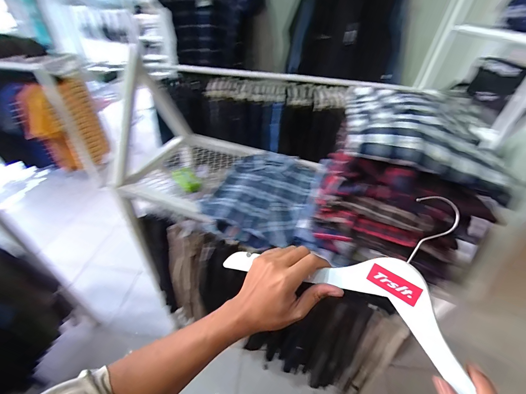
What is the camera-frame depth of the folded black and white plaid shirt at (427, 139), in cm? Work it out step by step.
Edges: (345, 121), (509, 176)
Actual span parallel to the image plane ~ 33.2 cm
Span in pixels = sqrt((509 - 345)**2 + (176 - 121)**2) = 173 px
Focal length ~ 240 px
Distance from the camera = focal length * actual span / span in pixels = 240 * 33.2 / 173 = 46.1 cm
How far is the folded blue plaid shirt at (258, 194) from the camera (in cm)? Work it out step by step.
Edges: (200, 200), (309, 200)
Actual span parallel to the image plane ~ 32.9 cm
Span in pixels = 309 - 200 = 109 px
Distance from the camera = focal length * actual span / span in pixels = 240 * 32.9 / 109 = 72.4 cm
